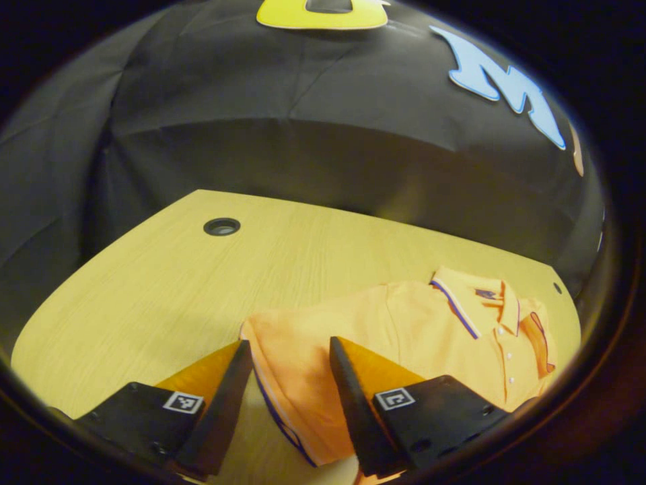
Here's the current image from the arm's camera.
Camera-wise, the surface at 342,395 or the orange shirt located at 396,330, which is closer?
The surface at 342,395.
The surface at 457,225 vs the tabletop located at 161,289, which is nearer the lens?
The tabletop located at 161,289.
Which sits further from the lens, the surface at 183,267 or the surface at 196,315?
The surface at 183,267.
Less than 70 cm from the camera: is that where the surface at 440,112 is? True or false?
True.
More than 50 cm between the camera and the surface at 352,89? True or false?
False.
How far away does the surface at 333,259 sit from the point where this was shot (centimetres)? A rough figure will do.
28 cm.
